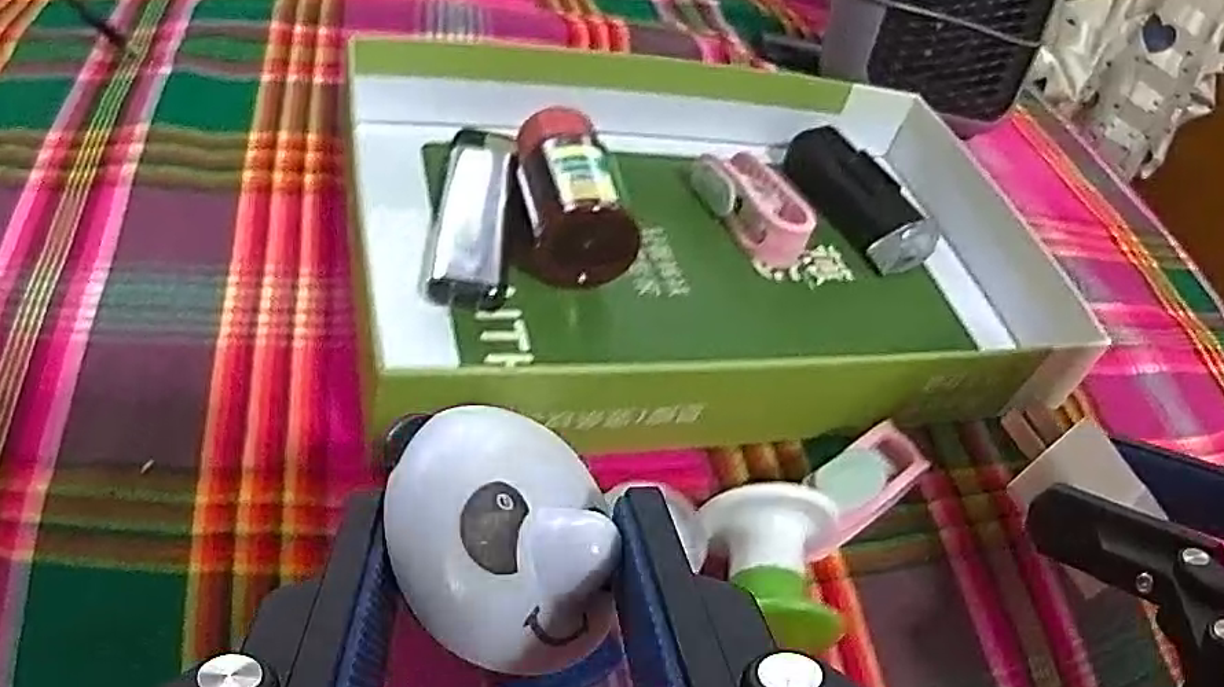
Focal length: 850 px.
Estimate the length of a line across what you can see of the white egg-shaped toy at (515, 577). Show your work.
Actual size ≈ 4.0 cm
Opposite edges: (445, 409), (554, 671)
Apparent size = sqrt((554 - 445)^2 + (671 - 409)^2) = 284 px
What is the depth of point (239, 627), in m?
0.162
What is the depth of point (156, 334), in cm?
21.3
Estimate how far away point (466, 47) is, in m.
0.281
